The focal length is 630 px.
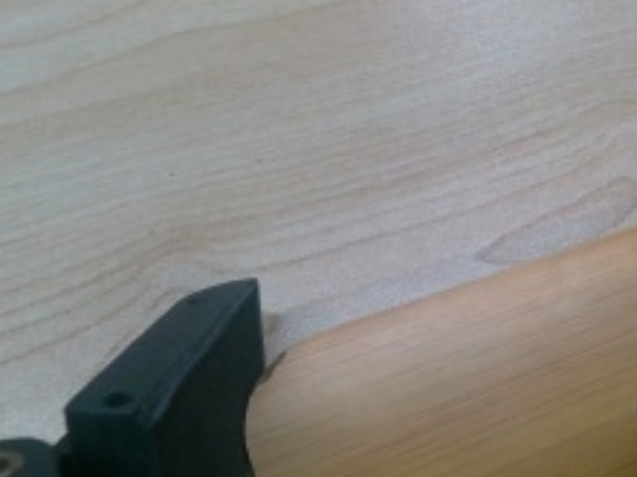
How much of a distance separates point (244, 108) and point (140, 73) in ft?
0.071

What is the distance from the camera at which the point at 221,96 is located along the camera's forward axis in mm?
129

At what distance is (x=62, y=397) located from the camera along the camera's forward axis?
107 mm

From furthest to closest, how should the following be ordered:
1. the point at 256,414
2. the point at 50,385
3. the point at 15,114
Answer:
the point at 15,114 → the point at 50,385 → the point at 256,414

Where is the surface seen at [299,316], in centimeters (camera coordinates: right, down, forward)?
(-0.3, 1.4, 11.0)

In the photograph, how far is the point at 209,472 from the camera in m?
0.074

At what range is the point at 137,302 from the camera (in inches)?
4.45

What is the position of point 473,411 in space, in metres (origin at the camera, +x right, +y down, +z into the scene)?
(0.021, 0.024, 0.082)

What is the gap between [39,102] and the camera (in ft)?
0.428

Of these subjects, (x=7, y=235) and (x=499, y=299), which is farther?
(x=7, y=235)

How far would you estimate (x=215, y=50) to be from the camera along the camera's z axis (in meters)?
0.133

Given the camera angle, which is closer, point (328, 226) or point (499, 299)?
point (499, 299)

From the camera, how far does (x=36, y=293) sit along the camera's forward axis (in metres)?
0.115

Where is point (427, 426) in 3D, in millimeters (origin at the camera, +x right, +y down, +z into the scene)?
(14, 25, 81)

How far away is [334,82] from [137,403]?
83 millimetres

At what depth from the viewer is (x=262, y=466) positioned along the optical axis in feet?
0.265

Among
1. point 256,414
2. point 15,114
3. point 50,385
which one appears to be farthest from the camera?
point 15,114

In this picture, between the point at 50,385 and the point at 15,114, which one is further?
the point at 15,114

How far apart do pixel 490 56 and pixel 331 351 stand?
0.253 ft

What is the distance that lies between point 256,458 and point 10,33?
102mm

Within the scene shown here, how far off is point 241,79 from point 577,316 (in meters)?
0.080

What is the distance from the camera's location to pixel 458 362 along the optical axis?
0.084m

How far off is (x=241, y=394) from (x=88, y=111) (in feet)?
0.236
